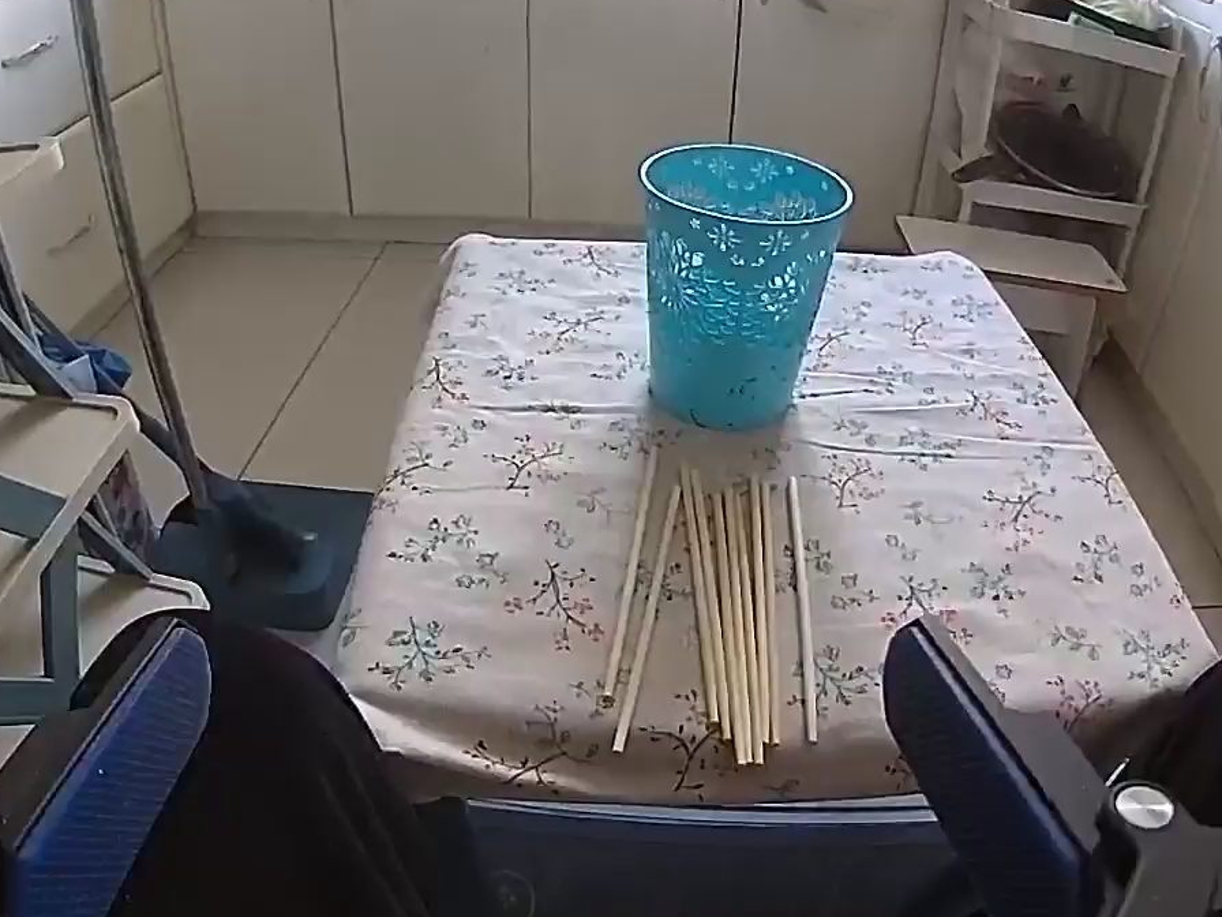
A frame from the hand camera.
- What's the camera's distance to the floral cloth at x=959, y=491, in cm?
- 49.8 centimeters
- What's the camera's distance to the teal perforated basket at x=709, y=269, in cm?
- 48.5 centimeters
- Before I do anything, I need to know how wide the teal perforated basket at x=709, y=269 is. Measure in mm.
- 111 millimeters
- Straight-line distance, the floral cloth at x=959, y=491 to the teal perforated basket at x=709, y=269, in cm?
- 22.2 centimeters
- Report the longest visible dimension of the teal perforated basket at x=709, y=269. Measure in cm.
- 19.6 centimeters
